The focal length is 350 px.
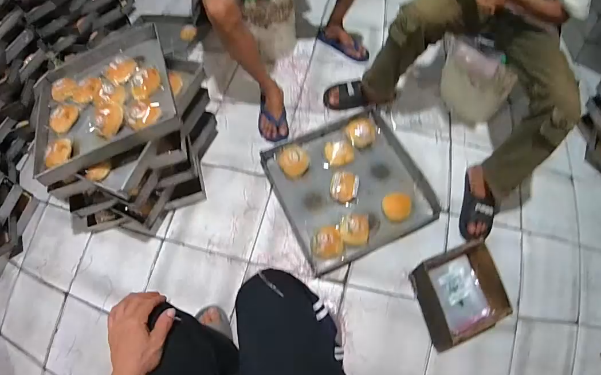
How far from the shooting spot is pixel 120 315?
1.513 ft

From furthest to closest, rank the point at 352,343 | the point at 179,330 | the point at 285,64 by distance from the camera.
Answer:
1. the point at 285,64
2. the point at 352,343
3. the point at 179,330

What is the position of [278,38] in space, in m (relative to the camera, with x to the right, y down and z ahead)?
(-0.074, -0.590, 1.306)

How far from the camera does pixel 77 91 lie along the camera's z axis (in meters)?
0.91

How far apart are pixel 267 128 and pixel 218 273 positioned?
0.53m

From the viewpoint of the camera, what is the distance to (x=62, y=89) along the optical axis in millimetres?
924

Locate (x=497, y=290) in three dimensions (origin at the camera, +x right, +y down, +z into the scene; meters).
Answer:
(0.586, 0.289, 0.881)

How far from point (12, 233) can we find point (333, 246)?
1204 mm

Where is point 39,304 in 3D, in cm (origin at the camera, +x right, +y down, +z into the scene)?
(-94.7, 42.6, 97.5)

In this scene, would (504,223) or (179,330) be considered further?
(504,223)

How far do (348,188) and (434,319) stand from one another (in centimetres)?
47.3

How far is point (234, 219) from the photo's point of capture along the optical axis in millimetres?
1112

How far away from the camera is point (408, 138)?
4.066 ft

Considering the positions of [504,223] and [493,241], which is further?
[504,223]

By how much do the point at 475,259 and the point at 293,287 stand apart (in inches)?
26.31

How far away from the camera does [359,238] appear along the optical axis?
1.03 m

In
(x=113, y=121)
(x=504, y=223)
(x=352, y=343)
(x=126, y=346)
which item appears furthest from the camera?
(x=504, y=223)

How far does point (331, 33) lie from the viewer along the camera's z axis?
1.37 meters

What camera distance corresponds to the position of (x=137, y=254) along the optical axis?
1.07 meters

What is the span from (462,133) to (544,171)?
1.231 ft

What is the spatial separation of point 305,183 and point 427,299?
53.4cm

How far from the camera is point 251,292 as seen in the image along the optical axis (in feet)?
1.92

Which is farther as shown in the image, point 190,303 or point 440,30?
point 190,303
